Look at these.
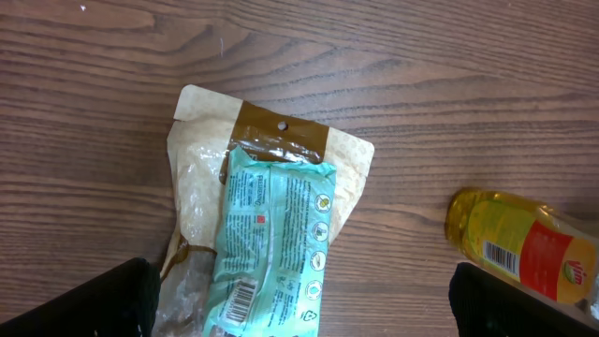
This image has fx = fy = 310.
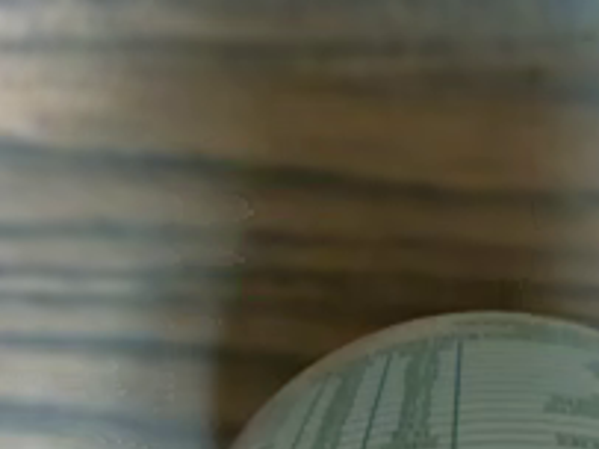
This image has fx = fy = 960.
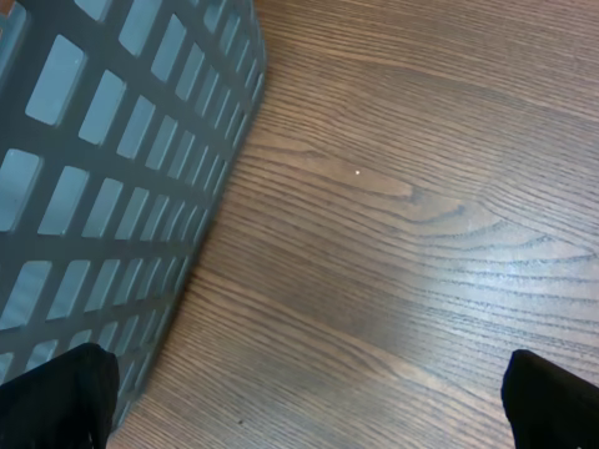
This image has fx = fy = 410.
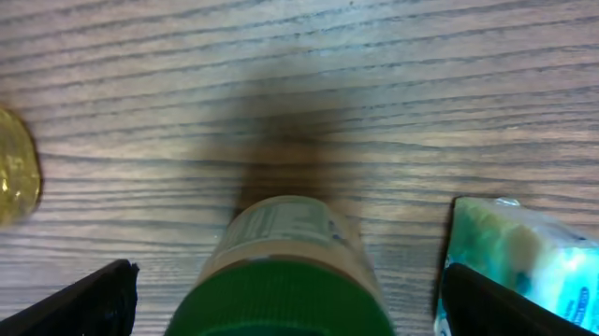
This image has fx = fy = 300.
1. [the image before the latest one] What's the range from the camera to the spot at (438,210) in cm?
Looks like 30.3 centimetres.
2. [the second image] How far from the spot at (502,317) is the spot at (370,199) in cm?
I'd say 2.0 centimetres.
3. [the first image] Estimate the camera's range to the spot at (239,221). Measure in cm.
Depth: 20.0 centimetres.
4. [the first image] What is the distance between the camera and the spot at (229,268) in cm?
Somewhere near 19.9 centimetres.
